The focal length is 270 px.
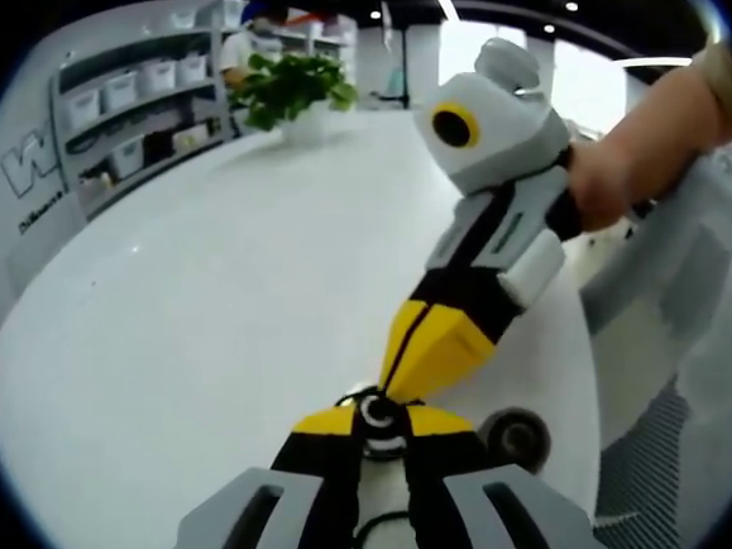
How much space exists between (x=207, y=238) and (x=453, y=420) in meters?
0.339

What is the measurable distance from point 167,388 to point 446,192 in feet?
1.311

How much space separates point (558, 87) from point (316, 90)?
5356mm

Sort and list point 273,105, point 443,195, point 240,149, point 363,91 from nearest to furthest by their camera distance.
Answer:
point 443,195
point 273,105
point 240,149
point 363,91

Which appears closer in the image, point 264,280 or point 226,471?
point 226,471

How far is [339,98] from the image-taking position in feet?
2.011

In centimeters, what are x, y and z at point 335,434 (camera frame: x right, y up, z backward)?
(-1.1, -5.5, -8.1)

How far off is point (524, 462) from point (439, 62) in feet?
18.558

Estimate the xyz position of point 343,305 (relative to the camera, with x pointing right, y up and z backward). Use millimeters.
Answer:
(-17, -24, -204)

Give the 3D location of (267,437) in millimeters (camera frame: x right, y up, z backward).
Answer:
(-57, -91, -125)

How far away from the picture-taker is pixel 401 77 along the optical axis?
1.580m

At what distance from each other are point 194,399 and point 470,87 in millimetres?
243

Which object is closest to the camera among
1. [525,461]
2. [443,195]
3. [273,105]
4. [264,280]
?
[525,461]

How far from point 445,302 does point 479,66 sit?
126 millimetres

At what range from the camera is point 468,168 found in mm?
135

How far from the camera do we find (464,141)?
0.399 ft

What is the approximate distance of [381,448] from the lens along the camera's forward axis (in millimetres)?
109

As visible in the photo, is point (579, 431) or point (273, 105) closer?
point (579, 431)

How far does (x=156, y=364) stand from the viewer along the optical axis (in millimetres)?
158

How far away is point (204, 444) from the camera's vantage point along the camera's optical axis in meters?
0.116

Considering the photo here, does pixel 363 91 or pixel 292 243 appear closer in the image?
pixel 292 243

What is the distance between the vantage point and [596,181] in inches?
4.17

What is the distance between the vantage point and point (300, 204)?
1.174ft
